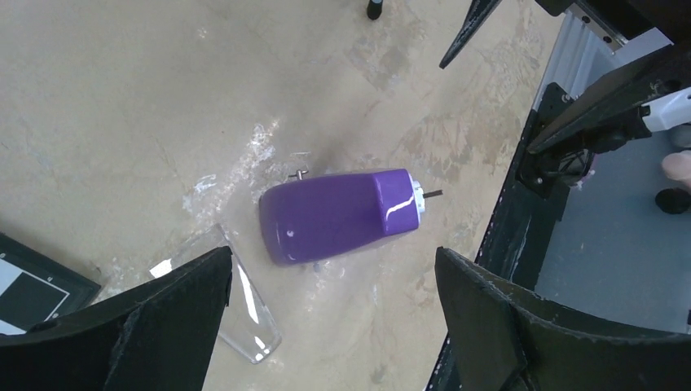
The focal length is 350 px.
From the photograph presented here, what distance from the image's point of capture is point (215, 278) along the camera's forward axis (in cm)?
12.9

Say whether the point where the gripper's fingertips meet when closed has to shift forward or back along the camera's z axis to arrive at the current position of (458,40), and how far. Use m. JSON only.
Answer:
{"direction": "forward", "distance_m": 0.084}

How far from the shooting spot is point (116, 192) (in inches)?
12.63

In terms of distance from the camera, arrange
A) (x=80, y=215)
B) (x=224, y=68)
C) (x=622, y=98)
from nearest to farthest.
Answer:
(x=622, y=98) < (x=80, y=215) < (x=224, y=68)

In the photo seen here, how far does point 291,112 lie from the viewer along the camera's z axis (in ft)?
1.314

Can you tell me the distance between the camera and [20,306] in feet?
0.878

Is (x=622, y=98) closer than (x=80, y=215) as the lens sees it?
Yes

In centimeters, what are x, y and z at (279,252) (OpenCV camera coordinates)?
(-6.8, 5.1, 32.9)

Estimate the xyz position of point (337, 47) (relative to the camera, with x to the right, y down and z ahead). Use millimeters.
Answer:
(-17, -189, 436)

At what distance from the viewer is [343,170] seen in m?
0.418

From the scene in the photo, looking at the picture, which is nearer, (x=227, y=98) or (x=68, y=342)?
(x=68, y=342)

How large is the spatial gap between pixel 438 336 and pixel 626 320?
389 mm

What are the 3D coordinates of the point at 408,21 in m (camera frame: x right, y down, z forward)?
(0.081, -0.248, 0.488)

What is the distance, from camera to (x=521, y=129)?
0.557 metres

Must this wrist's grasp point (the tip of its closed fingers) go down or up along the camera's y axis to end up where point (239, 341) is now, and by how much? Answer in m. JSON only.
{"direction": "down", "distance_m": 0.119}

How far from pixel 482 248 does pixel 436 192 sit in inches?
4.17

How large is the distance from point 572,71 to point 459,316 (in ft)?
2.231

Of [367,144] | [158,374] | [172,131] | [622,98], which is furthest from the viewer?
[367,144]

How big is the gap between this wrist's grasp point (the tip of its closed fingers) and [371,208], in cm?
6.4

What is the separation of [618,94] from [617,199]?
0.533 m

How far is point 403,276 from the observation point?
1.425 ft

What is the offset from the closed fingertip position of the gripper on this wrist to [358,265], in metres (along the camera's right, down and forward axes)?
(0.016, 0.054, 0.263)

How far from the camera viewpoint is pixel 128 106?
13.12 inches

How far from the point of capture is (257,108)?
38.5 cm

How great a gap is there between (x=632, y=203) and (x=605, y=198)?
0.263 ft

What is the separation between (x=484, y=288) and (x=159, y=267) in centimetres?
32.0

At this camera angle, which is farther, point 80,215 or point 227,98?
point 227,98
